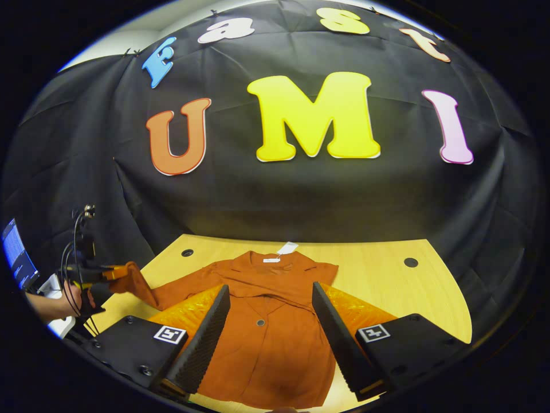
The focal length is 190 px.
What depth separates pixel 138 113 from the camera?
19.77 inches

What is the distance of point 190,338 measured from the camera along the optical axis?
0.208 feet

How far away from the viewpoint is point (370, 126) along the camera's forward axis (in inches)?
16.47

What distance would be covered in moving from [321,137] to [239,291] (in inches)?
21.31

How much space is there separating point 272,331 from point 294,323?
0.187 feet

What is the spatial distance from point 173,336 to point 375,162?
1.864 ft

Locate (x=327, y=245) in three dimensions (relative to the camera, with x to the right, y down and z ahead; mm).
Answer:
(201, 167, 659)

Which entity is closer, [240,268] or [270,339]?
[270,339]

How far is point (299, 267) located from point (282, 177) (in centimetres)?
32.0

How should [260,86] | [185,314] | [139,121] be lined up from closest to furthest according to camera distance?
[185,314] < [260,86] < [139,121]

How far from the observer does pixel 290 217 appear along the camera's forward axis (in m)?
0.626

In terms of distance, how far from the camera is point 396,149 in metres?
0.427

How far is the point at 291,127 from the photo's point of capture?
1.565 ft

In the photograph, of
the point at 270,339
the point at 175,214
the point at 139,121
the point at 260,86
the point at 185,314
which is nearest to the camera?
the point at 185,314

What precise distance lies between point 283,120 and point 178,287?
661 millimetres

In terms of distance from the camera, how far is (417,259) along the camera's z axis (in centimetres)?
48.1

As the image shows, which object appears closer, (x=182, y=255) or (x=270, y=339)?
(x=270, y=339)

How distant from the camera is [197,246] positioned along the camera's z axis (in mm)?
729

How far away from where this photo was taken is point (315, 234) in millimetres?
659

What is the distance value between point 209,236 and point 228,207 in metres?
0.253

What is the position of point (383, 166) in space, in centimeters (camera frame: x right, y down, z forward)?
(31.6, -13.5, 45.8)

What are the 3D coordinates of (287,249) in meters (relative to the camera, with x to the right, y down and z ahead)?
(0.047, 0.181, 0.669)

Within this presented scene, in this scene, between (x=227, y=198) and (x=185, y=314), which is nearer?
(x=185, y=314)
